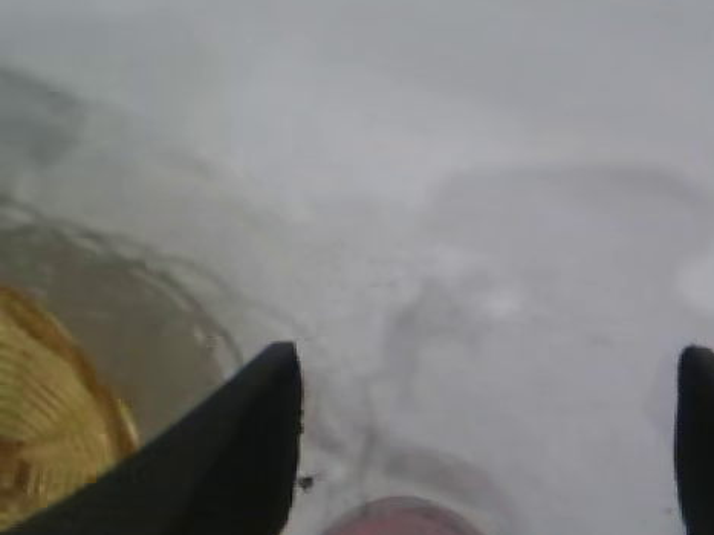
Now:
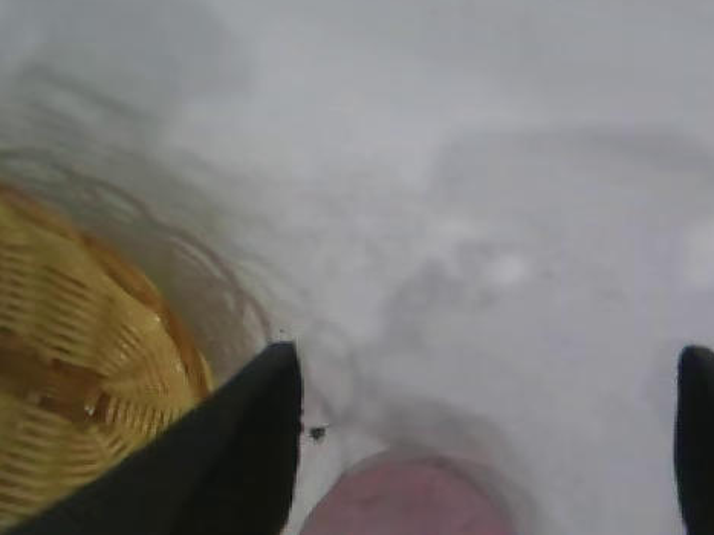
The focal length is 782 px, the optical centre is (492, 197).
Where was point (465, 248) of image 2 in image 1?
[412, 291]
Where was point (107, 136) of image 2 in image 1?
[34, 181]
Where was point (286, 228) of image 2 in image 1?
[222, 274]
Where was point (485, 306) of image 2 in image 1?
[434, 353]
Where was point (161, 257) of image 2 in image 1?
[88, 308]
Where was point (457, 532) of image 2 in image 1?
out of view
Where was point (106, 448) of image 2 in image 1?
out of view
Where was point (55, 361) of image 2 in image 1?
out of view
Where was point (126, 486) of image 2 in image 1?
on the gripper
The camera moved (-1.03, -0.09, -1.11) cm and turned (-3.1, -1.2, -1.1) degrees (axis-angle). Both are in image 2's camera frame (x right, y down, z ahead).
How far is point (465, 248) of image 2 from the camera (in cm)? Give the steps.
Same point in image 1: (412, 291)
Lens distortion: small
Without the rotation = (412, 291) rotated by (3.1, 1.2, 1.1) degrees = (428, 247)
Parallax in x = 428 - 465 = -37 px
Pixels from centre = 428 - 492 = -64 px
Depth = (focal length * move right - pixels from centre * move ahead) / parallax = (782 * (-1.03) - (-64) * (-1.11)) / (-37) = (-805.46 - 71.04) / (-37) = -876.5 / (-37) = 23.7 cm
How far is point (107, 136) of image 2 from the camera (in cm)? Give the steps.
Same point in image 1: (34, 181)
Lens distortion: small
Without the rotation = (34, 181) rotated by (3.1, 1.2, 1.1) degrees = (55, 130)
Parallax in x = 55 - 107 = -52 px
Pixels from centre = 55 - 492 = -437 px
Depth = (focal length * move right - pixels from centre * move ahead) / parallax = (782 * (-1.03) - (-437) * (-1.11)) / (-52) = (-805.46 - 485.07) / (-52) = -1290.53 / (-52) = 24.8 cm
